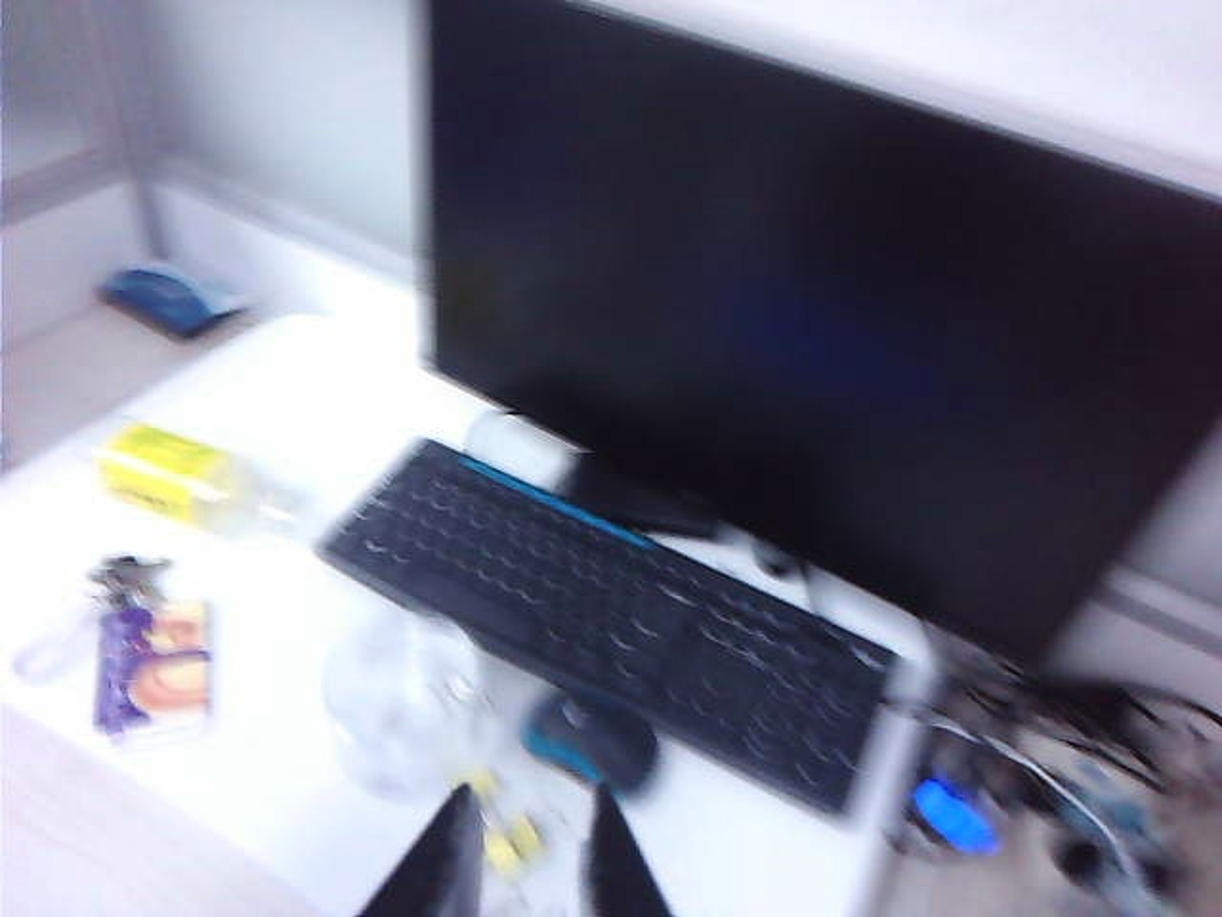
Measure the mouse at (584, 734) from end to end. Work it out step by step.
Actual size ≈ 8.8 cm
Edge pixels: (535, 710), (653, 769)
Apparent size = √((653 − 535)² + (769 − 710)²) = 132 px
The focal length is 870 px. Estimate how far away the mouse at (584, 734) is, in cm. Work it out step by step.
Depth = focal length × actual size / apparent size = 870 × 8.8 / 132 = 58.0 cm
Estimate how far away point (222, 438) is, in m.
0.77
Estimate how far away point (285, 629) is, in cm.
64.3
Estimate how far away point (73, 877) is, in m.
0.56
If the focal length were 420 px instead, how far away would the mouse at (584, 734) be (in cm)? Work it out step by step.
Depth = focal length × actual size / apparent size = 420 × 8.8 / 132 = 28.0 cm
